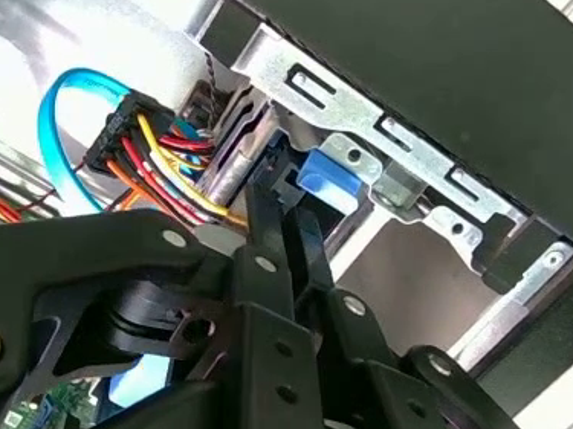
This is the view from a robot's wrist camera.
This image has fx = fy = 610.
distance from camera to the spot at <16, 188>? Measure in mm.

Estimated at 312 mm.

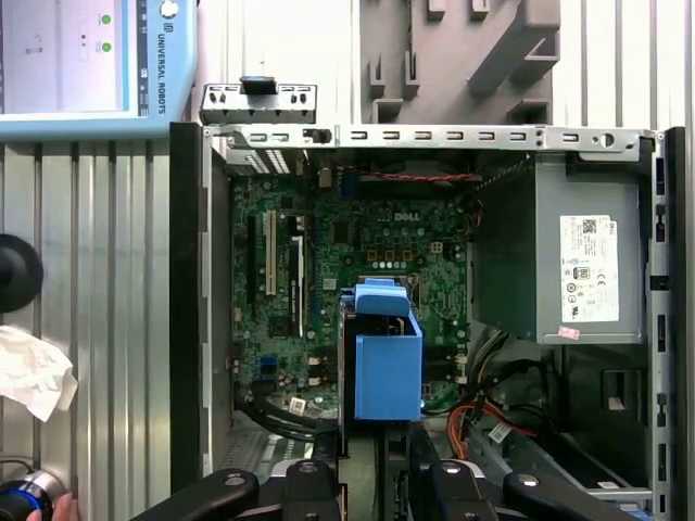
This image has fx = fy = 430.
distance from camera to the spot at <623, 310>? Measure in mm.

Estimated at 311 mm.

